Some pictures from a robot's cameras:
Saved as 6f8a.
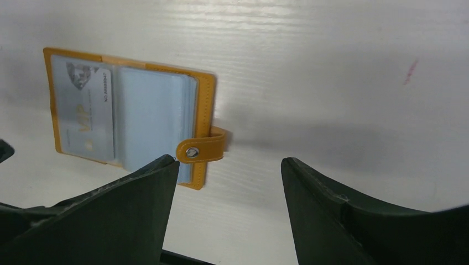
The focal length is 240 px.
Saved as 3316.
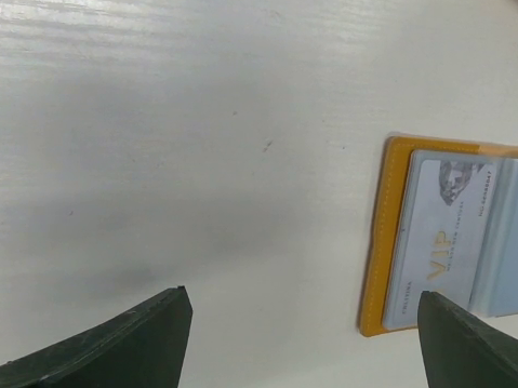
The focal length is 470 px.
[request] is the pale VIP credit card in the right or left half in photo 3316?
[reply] right
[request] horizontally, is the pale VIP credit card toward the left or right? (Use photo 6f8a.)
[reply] left
